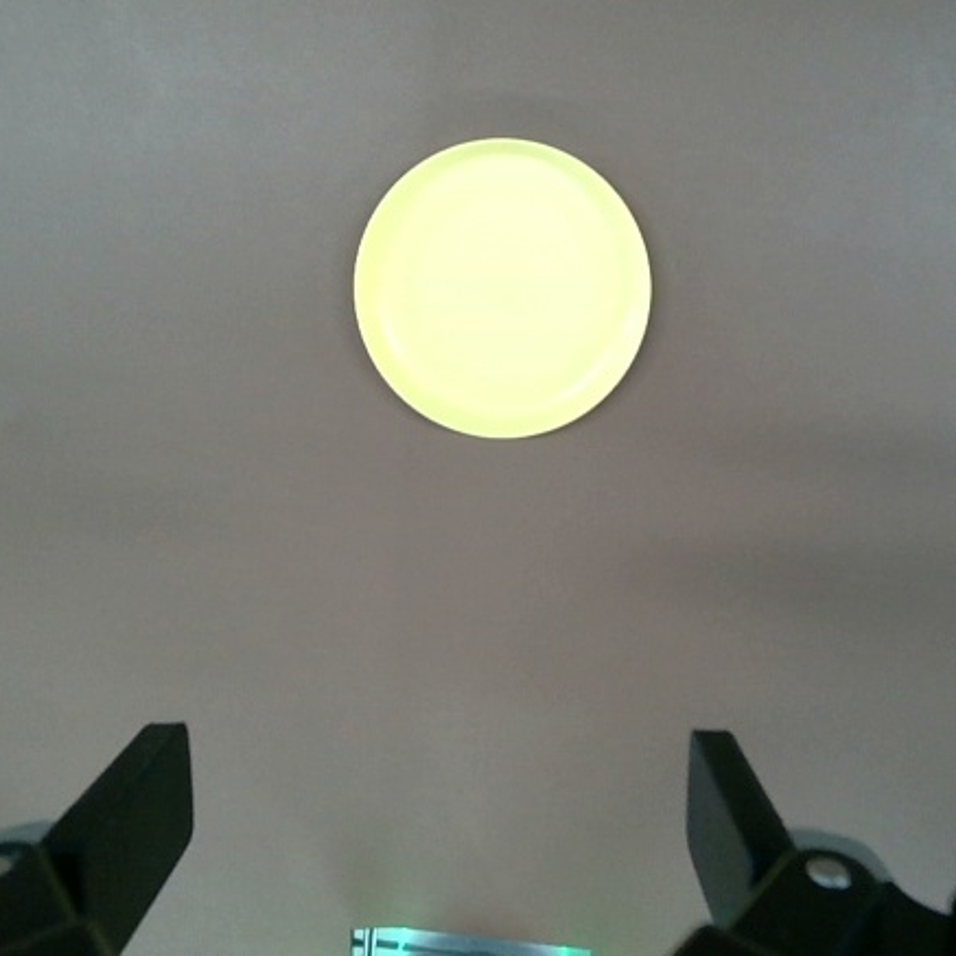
offset from gripper axis to the yellow plate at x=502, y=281 ... 1 centimetre right, 12 centimetres up.
fingertip plane to the yellow plate ... 39 centimetres.
